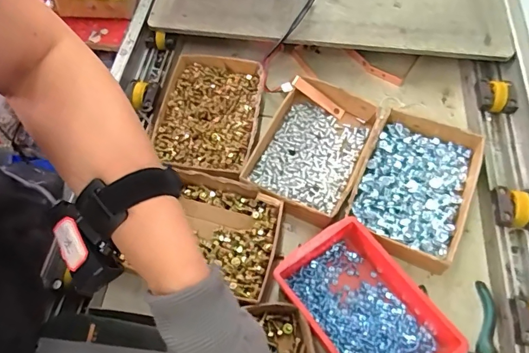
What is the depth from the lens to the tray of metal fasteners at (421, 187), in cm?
60.7
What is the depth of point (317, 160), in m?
0.630
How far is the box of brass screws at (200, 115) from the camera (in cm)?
68.2
